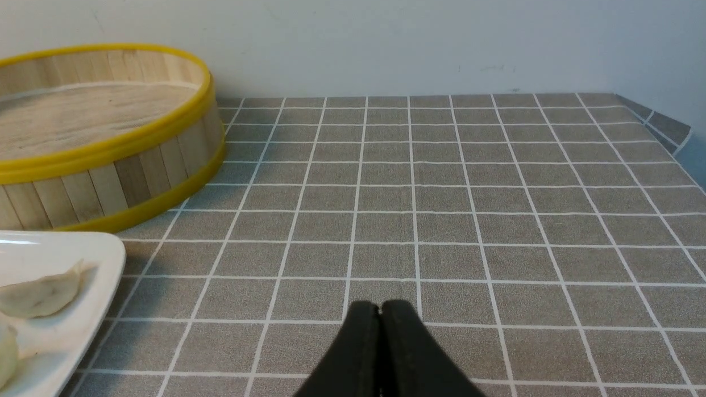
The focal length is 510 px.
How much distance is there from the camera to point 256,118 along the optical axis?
1.759 feet

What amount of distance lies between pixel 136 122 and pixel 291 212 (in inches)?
6.61

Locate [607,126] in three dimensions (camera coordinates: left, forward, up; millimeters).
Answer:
(-245, 500, 69)

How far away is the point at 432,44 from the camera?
54.1 centimetres

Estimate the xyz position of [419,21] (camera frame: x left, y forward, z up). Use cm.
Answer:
(-6.8, 52.8, 18.0)

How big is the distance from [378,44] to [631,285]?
339 millimetres

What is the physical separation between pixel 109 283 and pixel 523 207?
0.978ft

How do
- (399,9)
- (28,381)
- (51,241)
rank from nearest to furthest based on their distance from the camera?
(28,381), (51,241), (399,9)

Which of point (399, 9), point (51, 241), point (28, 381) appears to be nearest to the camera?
point (28, 381)

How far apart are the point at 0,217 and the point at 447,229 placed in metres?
0.314

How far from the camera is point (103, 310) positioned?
0.296 m

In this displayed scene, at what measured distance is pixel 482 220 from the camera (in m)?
0.390

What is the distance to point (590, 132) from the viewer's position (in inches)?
19.40

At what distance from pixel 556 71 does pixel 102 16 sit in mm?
477

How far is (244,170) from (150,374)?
0.210 metres

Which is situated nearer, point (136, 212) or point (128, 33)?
point (136, 212)

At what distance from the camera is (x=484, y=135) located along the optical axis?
496 millimetres

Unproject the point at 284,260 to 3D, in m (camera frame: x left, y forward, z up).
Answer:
(0.048, 0.360, -0.044)

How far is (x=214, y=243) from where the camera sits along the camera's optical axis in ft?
1.237

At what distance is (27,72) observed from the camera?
489mm

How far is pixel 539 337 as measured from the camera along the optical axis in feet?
0.982

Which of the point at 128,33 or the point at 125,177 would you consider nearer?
the point at 125,177
